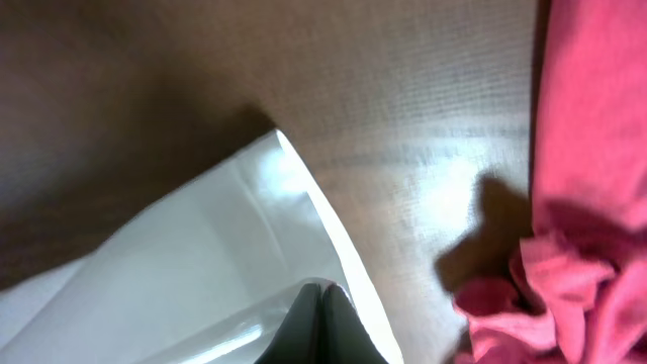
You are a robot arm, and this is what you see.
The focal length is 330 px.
what depth is the spot at (230,121) at
In cm, please.
14.0 cm
If I'm looking through this camera, how far away is the spot at (194,141)? In cm, please.
14.3 cm
Is it the spot at (128,73) or the spot at (116,330) that's farther from the camera?
the spot at (116,330)
Need the farther of the spot at (338,24) and the spot at (327,252) from the camera.
the spot at (327,252)
